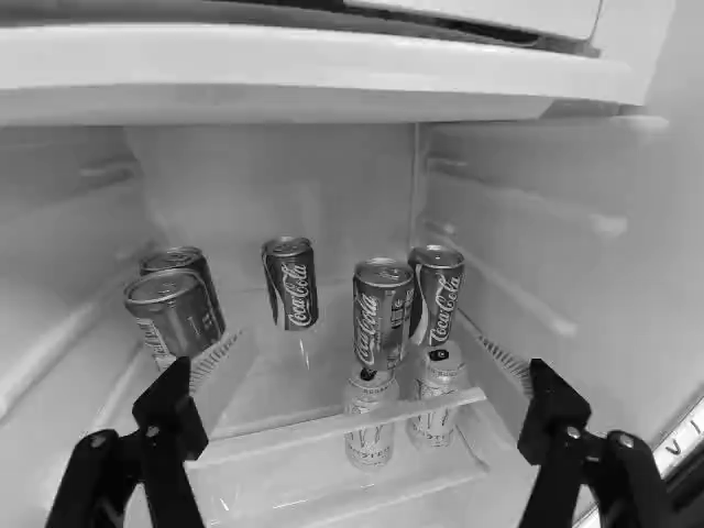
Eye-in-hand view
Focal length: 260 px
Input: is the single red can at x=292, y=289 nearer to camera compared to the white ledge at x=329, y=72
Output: no
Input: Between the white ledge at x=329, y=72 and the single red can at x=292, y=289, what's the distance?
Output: Roughly 22.9 cm in a straight line.
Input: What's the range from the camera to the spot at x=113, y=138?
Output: Estimated at 28.1 cm.
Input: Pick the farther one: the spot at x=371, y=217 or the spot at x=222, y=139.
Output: The spot at x=371, y=217 lies farther out.
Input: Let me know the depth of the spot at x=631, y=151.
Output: 15.4 cm.
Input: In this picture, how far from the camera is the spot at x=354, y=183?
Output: Approximately 40.4 cm.
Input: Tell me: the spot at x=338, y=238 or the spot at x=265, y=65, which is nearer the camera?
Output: Closer: the spot at x=265, y=65
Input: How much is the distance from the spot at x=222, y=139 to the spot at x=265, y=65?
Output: About 30.7 cm, straight-line.
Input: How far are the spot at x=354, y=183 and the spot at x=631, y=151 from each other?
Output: roughly 31.4 cm
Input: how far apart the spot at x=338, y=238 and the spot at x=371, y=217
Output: That's roughly 6.4 cm.
